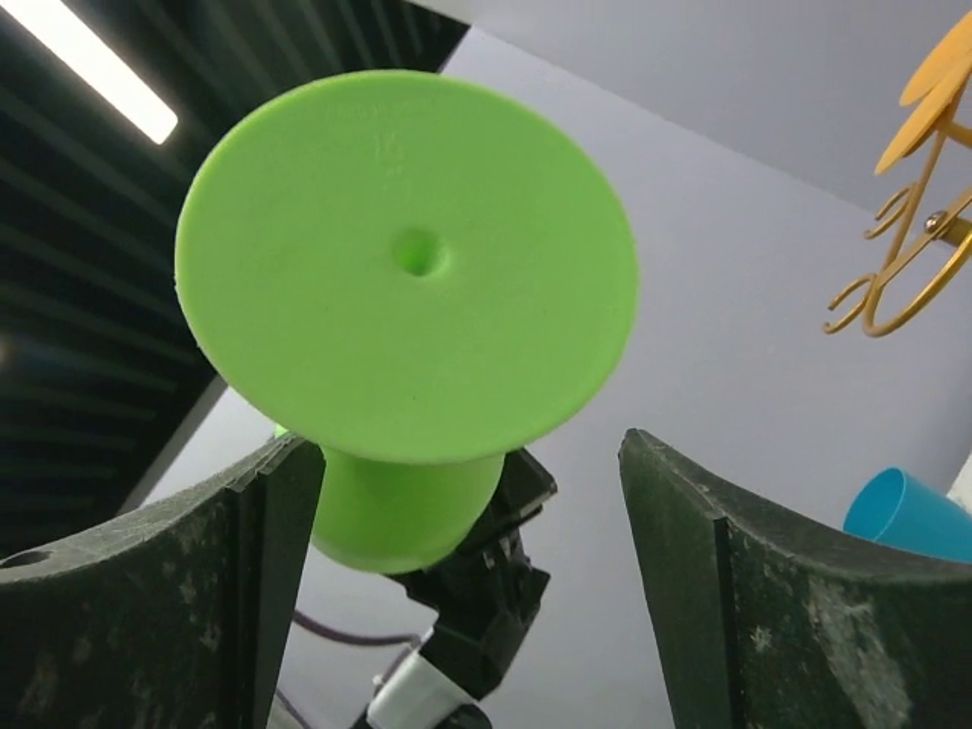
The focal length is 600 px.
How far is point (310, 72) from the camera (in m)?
2.72
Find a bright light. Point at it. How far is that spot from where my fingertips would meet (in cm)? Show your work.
Where the fingertips would meet: at (467, 447), depth ~ 14.9 cm
Bright light: at (55, 26), depth ~ 186.8 cm
Ahead = object depth - fingertip depth = 186.8 - 14.9 = 171.9 cm
Right of the fingertips ~ -137.4 cm
Down from the fingertips ~ -110.5 cm
Straight-line distance = sqrt(ahead**2 + right**2 + down**2) = sqrt(171.9**2 + (-137.4)**2 + (-110.5)**2) = 246.2 cm
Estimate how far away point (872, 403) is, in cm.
79.9
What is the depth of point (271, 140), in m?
0.10
